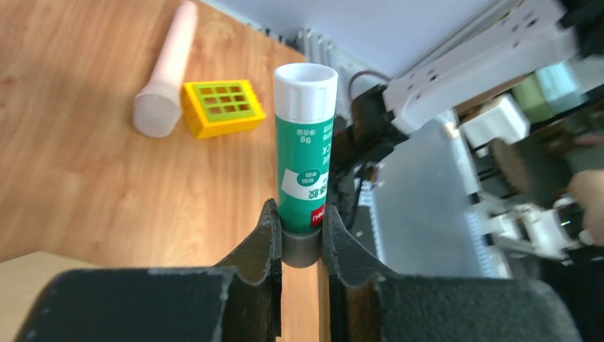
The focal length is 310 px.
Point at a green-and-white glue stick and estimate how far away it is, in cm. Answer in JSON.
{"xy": [305, 80], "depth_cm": 8.7}
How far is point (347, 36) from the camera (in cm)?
68.6
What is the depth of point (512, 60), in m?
0.325
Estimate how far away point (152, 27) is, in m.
0.421
